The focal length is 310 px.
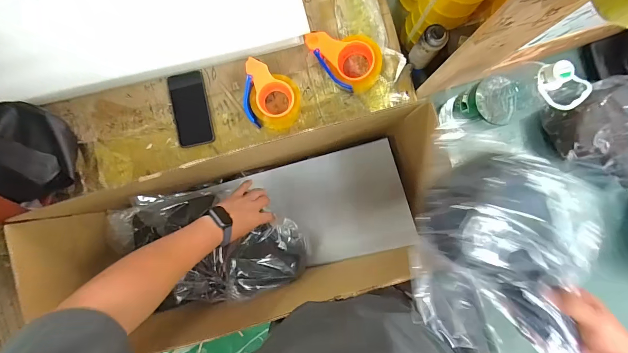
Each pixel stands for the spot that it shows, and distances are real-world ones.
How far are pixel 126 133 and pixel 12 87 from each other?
0.261 meters

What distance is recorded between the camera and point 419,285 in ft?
1.345

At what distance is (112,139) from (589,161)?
1.061m

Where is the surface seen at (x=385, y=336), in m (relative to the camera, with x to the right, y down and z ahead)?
(0.076, 0.171, 0.326)

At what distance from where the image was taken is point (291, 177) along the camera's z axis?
2.704 feet

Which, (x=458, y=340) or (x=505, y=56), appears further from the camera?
(x=505, y=56)

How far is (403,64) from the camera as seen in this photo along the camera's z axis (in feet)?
2.220

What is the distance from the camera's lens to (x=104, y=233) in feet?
2.490

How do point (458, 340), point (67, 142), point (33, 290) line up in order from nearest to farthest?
point (458, 340)
point (33, 290)
point (67, 142)

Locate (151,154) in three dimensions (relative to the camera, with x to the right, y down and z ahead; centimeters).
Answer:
(-35.8, -5.0, 67.6)

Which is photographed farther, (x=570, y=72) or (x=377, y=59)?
(x=377, y=59)

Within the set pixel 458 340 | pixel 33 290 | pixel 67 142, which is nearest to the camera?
pixel 458 340

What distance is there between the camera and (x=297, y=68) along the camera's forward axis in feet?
2.295

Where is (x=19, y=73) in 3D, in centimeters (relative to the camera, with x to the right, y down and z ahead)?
(-63.7, -22.4, 66.4)

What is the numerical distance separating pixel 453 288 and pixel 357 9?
585 mm

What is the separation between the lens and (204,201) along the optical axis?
0.704 metres

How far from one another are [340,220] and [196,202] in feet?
1.193

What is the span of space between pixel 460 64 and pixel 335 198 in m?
0.426

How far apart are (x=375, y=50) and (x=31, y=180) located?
76.3 centimetres

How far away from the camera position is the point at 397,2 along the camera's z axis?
79.2 centimetres

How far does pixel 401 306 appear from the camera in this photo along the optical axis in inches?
17.57

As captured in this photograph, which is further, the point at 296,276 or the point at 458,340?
the point at 296,276

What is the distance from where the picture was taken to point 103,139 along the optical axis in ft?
2.212
